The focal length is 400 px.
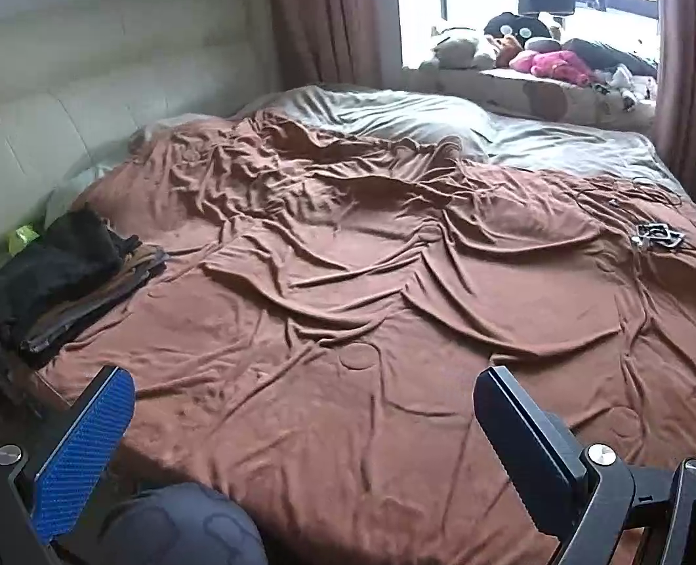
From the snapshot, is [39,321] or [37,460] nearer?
[37,460]

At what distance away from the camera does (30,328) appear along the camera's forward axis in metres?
0.480

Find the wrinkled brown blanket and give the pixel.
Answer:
(409, 303)

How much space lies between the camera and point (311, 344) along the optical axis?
519 millimetres

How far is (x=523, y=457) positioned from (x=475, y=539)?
10.34 inches

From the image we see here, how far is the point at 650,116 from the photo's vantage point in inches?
45.40

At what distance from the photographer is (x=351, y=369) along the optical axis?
0.481 m

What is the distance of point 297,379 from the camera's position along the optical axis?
18.61 inches

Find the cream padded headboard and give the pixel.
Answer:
[46,118]

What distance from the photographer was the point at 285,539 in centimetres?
30.2

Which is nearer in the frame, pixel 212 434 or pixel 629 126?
pixel 212 434

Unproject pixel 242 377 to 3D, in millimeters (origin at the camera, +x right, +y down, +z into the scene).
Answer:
(-123, 113, 476)

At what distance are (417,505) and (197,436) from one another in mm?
230

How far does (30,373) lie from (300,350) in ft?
1.292

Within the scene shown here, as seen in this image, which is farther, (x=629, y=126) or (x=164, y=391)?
(x=629, y=126)

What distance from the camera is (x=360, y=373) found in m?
0.473

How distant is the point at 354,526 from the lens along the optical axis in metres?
0.305

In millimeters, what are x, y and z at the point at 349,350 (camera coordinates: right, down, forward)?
(3, 83, 505)

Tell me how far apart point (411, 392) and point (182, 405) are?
256 millimetres
